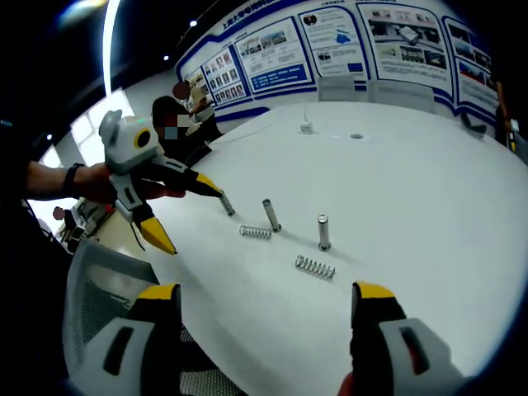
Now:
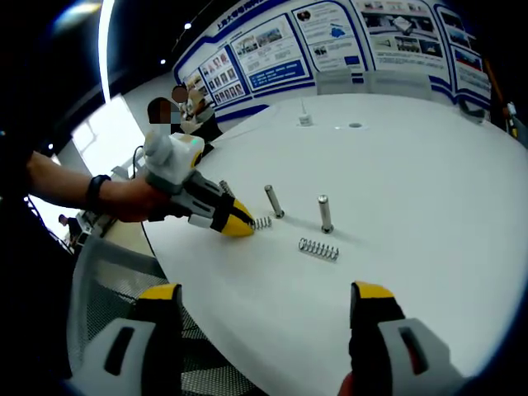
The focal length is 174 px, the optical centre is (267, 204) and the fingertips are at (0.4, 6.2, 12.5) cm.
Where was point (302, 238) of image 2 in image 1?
[299, 256]
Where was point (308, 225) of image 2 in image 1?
[306, 242]
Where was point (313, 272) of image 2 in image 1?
[309, 290]
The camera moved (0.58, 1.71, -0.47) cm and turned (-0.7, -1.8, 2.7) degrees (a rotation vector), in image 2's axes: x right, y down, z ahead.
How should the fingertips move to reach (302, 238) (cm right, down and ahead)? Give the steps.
Match in image 1: (299, 256)
Lens distortion: too large to triangulate
Depth by eye ~ 21.8 cm
Right of the camera ~ 4.6 cm
Down from the camera ~ 4.5 cm
From the fingertips = (right, down, depth) - fingertips = (4.6, 4.5, 21.8) - (0.4, 6.2, 12.5) = (4.2, -1.7, 9.3) cm
Between the fingers? no
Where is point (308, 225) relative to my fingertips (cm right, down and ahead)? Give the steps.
Match in image 1: (306, 242)
Lens distortion: small
Without the rotation = (306, 242) rotated by (0.7, 1.8, -2.7) degrees = (313, 238)
Disparity in y = 238 - 225 = 13 px
Pixels from centre = 238 - 204 = 34 px
Depth = (focal length * move down - pixels from centre * move ahead) / disparity = (174 * 1.71 - 34 * (-0.47)) / 13 = (297.54 - (-15.98)) / 13 = 313.52 / 13 = 24.1 cm
Right of the camera ~ 6.0 cm
Down from the camera ~ 3.1 cm
From the fingertips = (right, down, depth) - fingertips = (6.0, 3.1, 24.1) - (0.4, 6.2, 12.5) = (5.6, -3.1, 11.6) cm
Between the fingers? no
